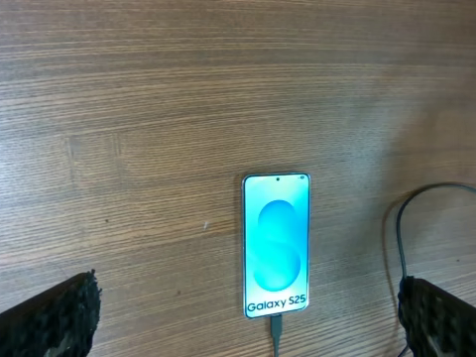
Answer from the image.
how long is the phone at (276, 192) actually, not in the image 14.4 centimetres
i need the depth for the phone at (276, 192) 31.2 centimetres
